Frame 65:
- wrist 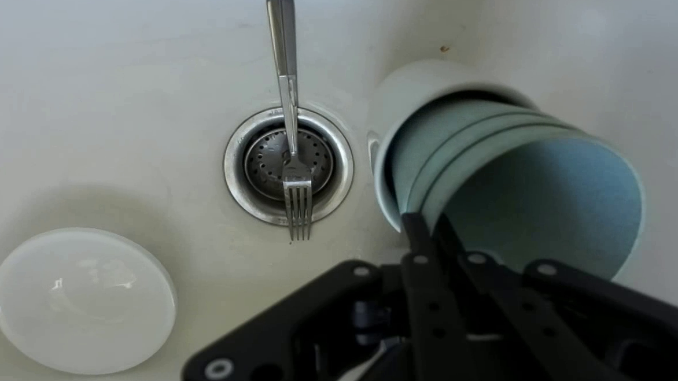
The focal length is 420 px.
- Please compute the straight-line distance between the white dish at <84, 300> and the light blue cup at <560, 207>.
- 0.375 m
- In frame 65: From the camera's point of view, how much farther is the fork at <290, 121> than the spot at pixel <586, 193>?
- 0.167 m
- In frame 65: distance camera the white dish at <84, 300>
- 0.369 m
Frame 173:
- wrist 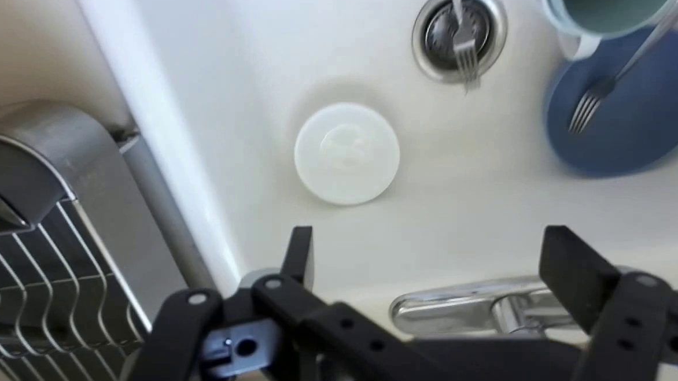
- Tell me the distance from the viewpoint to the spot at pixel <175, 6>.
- 0.389 m
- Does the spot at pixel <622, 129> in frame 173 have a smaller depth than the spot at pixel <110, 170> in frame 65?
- no
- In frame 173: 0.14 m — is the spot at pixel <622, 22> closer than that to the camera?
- no
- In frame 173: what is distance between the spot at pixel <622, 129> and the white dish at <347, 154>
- 0.349 m
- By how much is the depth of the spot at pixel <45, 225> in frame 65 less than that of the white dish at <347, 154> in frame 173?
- 0.206 m
